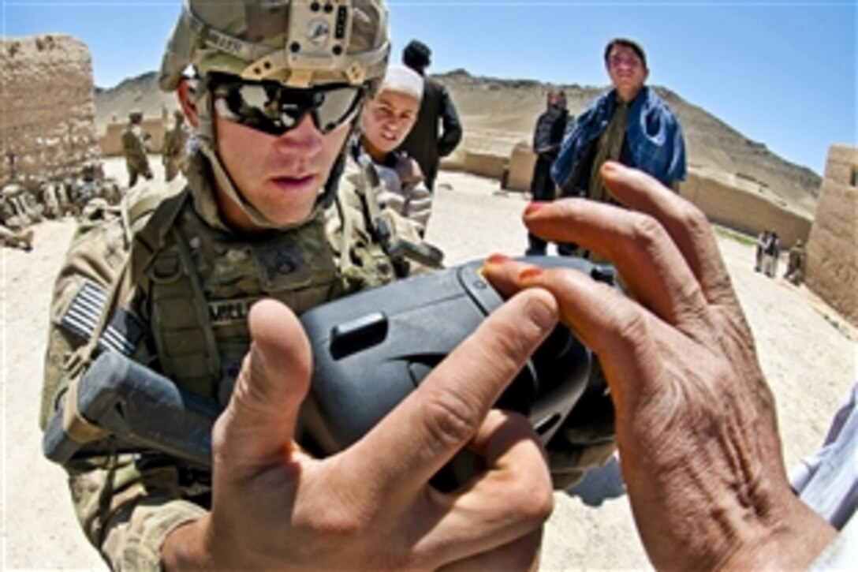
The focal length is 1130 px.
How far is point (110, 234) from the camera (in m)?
1.170
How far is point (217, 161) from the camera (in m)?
1.123
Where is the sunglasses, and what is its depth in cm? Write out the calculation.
Pixel: (284, 103)
Edges: (214, 98), (359, 108)
Apparent size = √((359 - 214)² + (108 - 98)²) = 145 px
Physical size ≈ 14.0 cm
Distance from the camera = focal length · physical size / apparent size = 1130 · 14.0 / 145 = 109.1 cm
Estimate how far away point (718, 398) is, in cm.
85.7
